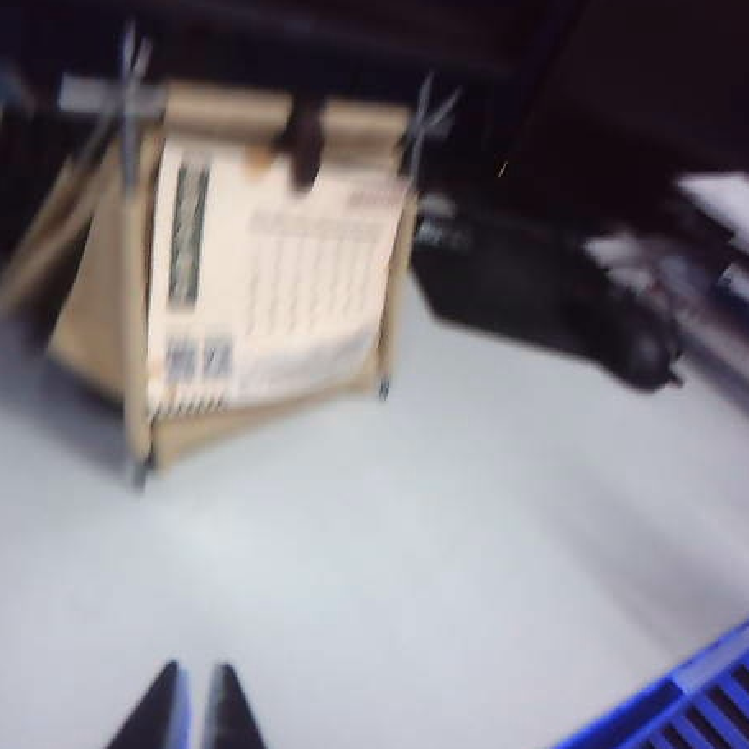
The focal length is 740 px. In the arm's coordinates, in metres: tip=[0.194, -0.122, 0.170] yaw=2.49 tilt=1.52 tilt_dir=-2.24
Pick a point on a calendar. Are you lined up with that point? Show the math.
Calendar: pixel (102, 307)
Where the gripper would land if lowered straight down: below the image
Gap right in the image ≈ -0.044 m
Gap up in the image ≈ 0.219 m
Image right, in the arm's axes = (cos(yaw), sin(yaw)) = (cos(2.49), sin(2.49)) = (-0.795, 0.606)
Image up, in the arm's axes = (-sin(yaw), cos(yaw)) = (-0.606, -0.795)
Move = gap right × image right + gap up × image up = -0.044 × (-0.795, 0.606) + 0.219 × (-0.606, -0.795) = (-0.098, -0.201) m
Target = tip + move = (0.194, -0.122) + (-0.098, -0.201) = (0.096, -0.323) m
Length of the move = √((-0.098)² + (-0.201)²) = 0.224 m
Lined up (within 0.02 m)? 0.224 ≥ 0.02, so no
